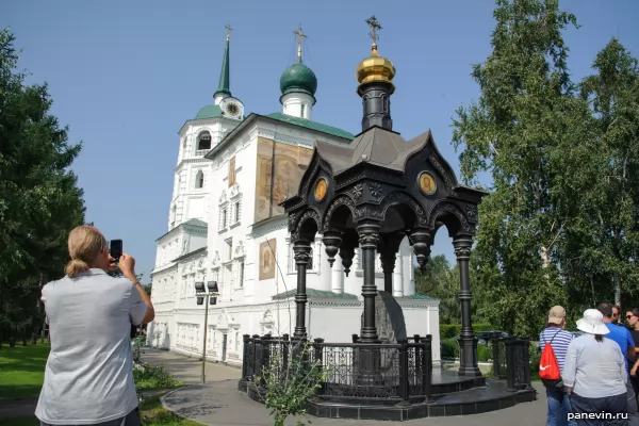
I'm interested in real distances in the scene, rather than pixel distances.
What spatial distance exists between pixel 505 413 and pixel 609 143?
17290mm

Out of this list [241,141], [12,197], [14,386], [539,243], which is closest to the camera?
[12,197]

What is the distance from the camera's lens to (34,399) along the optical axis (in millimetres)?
11797

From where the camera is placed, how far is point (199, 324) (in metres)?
36.2

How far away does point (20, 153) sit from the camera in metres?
12.9

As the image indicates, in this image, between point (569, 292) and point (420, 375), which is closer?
point (420, 375)

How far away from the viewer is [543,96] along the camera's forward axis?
21.0 m

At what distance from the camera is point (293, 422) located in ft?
25.0

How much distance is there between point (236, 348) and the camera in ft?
92.5

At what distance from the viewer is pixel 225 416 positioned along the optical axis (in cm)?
845

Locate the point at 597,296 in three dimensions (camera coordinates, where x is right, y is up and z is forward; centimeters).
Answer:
(1271, -381, 2116)

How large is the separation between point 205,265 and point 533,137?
994 inches

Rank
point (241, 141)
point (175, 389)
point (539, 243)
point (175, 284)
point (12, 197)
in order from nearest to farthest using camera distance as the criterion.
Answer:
1. point (12, 197)
2. point (175, 389)
3. point (539, 243)
4. point (241, 141)
5. point (175, 284)

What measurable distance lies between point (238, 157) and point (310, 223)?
69.6ft

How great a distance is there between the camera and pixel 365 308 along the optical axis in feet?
29.9

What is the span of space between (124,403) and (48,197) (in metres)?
10.6

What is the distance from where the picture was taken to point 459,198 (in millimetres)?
10711

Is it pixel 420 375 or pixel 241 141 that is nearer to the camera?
pixel 420 375

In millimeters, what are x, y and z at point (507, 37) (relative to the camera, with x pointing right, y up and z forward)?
(9228, 8601, 22766)

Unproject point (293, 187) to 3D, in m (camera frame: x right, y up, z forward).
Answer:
(-1.70, 1.63, 30.12)

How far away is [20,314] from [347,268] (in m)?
28.6

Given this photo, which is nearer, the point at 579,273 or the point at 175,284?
the point at 579,273

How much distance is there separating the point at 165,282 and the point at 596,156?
41.5m
